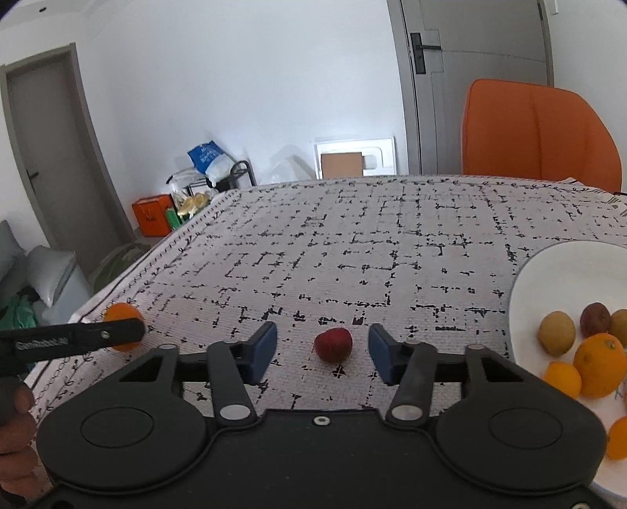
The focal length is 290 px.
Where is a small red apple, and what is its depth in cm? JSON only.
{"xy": [332, 345], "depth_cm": 17.0}
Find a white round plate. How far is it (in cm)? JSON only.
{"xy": [569, 276], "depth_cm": 15.9}
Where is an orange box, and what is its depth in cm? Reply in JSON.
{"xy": [149, 211], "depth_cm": 209.6}
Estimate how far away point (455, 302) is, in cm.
19.8
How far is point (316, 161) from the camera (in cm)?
164.4
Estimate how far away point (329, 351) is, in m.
0.17
